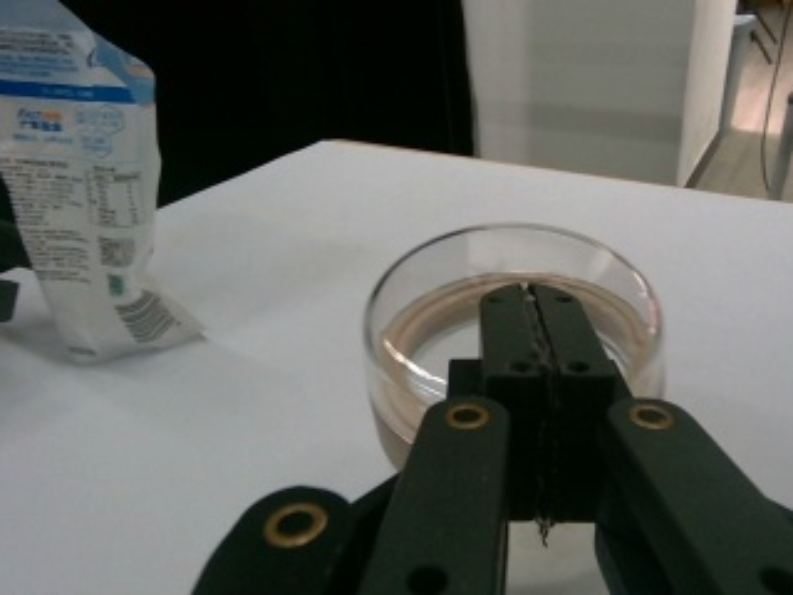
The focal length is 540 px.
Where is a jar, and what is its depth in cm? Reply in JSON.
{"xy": [390, 326], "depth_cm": 14.8}
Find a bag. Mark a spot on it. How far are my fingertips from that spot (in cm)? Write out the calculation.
Where the fingertips would meet: at (521, 338), depth ≈ 11.2 cm
Bag: at (68, 187), depth ≈ 26.9 cm
Ahead = object depth - fingertip depth = 26.9 - 11.2 = 15.7 cm
Right of the fingertips ≈ -21.6 cm
Down from the fingertips ≈ -6.5 cm
Total distance = √(ahead² + right² + down²) = √(15.7² + (-21.6)² + (-6.5)²) = 27.5 cm
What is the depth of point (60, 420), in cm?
27.4
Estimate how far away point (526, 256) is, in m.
0.168
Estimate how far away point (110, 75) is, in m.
0.253
